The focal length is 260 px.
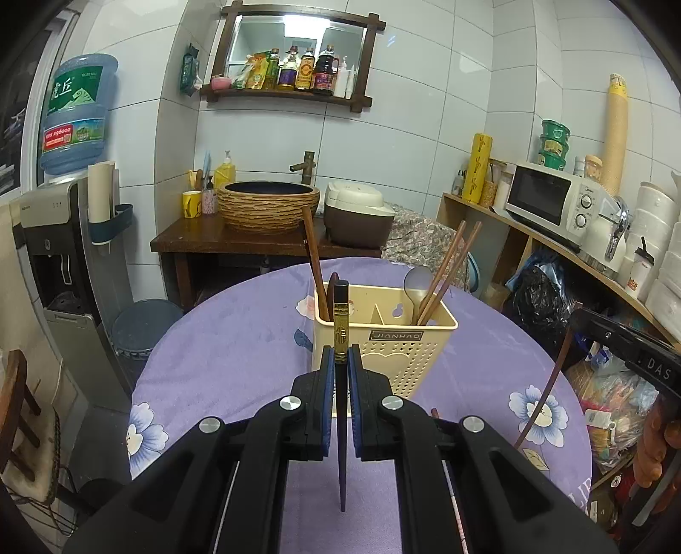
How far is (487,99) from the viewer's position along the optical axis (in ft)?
3.35

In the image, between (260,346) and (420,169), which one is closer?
(260,346)

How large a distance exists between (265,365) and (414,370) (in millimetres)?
206

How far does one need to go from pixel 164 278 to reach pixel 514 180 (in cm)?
148.0

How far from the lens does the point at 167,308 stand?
78.9 centimetres

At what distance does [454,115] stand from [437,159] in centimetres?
28.4

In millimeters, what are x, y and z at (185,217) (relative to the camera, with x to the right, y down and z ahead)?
(-643, -281, 918)

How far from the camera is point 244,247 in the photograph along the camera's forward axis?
765mm

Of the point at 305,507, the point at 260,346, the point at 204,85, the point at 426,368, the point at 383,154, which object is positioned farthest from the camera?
the point at 383,154

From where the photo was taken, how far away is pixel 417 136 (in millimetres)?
1105

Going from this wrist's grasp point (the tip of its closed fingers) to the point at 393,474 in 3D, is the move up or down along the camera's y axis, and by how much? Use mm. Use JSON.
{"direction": "down", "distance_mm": 175}

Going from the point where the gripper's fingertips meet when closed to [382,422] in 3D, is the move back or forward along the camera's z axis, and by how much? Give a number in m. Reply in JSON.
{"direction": "back", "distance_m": 0.059}

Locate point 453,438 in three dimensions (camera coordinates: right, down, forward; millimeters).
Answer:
(34, 45, 63)

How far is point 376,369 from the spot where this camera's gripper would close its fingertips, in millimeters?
139

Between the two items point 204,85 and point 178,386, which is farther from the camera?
point 204,85

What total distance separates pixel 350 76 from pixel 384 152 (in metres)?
0.41

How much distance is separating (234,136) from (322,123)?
0.40 m

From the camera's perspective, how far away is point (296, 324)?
0.44 metres

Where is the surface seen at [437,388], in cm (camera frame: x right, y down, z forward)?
(14.7, 15.5, 35.7)

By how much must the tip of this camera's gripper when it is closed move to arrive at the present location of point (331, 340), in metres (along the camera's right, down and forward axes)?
(-0.008, 0.013, 0.095)

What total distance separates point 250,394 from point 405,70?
4.610 ft

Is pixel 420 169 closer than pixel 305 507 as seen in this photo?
No

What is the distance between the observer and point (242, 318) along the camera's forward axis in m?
0.43

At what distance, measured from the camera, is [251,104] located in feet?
2.96

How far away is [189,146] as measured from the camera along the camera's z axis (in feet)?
2.85

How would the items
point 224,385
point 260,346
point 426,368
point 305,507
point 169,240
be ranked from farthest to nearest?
point 169,240
point 260,346
point 224,385
point 426,368
point 305,507

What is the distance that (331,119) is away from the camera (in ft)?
3.31
